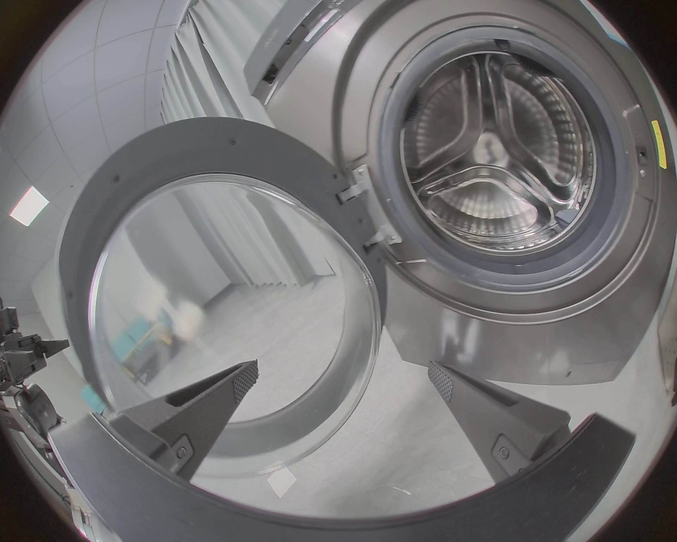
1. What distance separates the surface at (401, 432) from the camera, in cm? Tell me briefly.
The camera is separated from the surface at (401, 432) by 34.9 cm.
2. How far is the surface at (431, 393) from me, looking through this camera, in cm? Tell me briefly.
Seen from the camera, the surface at (431, 393) lies at a depth of 39.9 cm.
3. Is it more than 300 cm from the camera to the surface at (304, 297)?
No
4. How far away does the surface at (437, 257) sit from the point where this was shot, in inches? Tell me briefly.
The camera is separated from the surface at (437, 257) by 10.1 in.
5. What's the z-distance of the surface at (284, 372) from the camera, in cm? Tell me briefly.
The distance between the lens and the surface at (284, 372) is 74.6 cm.
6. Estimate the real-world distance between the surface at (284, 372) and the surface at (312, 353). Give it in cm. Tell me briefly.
The straight-line distance between the surface at (284, 372) and the surface at (312, 353) is 15.4 cm.
